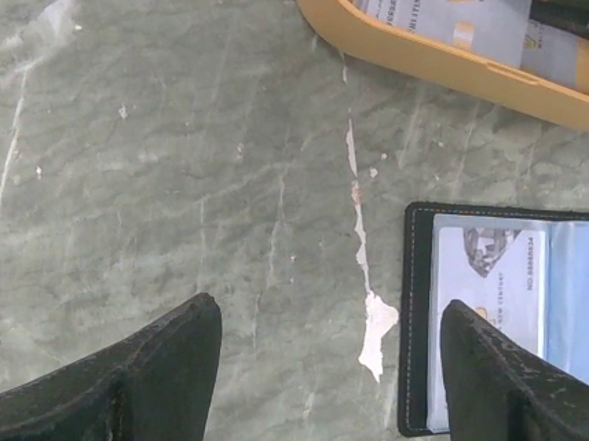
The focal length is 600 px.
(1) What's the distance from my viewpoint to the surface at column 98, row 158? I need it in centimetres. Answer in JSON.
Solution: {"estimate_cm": 23.8}
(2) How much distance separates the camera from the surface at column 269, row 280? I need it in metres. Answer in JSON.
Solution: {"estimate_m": 0.250}
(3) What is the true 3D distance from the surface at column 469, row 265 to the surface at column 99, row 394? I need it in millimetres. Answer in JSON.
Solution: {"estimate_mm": 203}
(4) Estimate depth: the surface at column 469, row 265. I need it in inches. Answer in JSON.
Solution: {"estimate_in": 10.2}
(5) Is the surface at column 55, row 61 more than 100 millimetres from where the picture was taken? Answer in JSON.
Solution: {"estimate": true}
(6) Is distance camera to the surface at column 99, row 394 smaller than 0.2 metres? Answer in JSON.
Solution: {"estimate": true}
